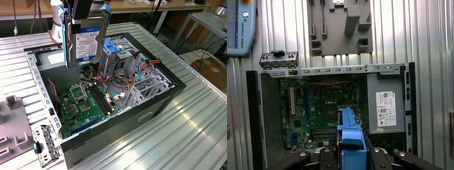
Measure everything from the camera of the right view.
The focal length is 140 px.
Does the camera see the silver power supply @ <384, 106> at a greater distance than the grey fixture plate @ <340, 29>? Return JSON.
Answer:
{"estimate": false}
If you stretched a string from the spot at <405, 89> straight to the silver power supply @ <384, 106>, how long would it be? (in cm) Return JSON.
Answer:
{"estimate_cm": 5.7}
Camera-to-disk @ <349, 138> range? (in cm) Return JSON.
Answer:
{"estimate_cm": 11.8}
checking depth order, the spot at <376, 50> or the spot at <381, 160> nearer the camera? Return JSON.
Answer:
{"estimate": "spot at <381, 160>"}
how far away is the spot at <414, 56> from the camera in this shot
(in cm) Return JSON.
Answer:
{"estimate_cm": 47.1}
If I drew a straight line from the disk @ <349, 138> to the grey fixture plate @ <340, 29>, how long would it be? (in cm) Return JSON.
Answer:
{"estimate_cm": 41.1}
Say which is more distant from the camera: the spot at <405, 89> or the spot at <426, 134>. Return JSON.
Answer:
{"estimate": "spot at <426, 134>"}
